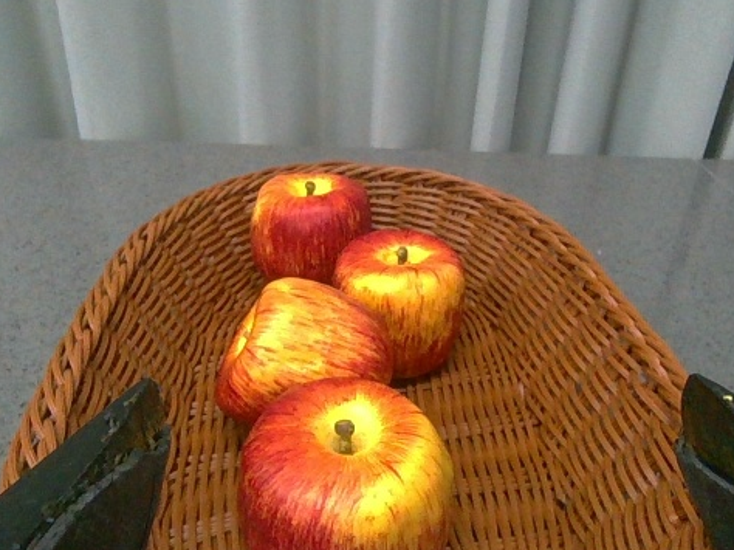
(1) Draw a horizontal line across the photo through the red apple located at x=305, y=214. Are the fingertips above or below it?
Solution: Below.
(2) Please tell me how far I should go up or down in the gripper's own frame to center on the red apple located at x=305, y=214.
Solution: Down by 0.075 meters.
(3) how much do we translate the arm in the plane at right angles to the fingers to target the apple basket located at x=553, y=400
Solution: Right by 0.083 meters and down by 0.131 meters.
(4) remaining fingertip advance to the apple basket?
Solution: Approximately 0.135 meters.
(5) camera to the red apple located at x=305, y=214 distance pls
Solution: Approximately 0.326 meters.
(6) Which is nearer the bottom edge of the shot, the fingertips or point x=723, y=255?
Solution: The fingertips.
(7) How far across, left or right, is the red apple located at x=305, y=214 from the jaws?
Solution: Left by 0.035 meters.
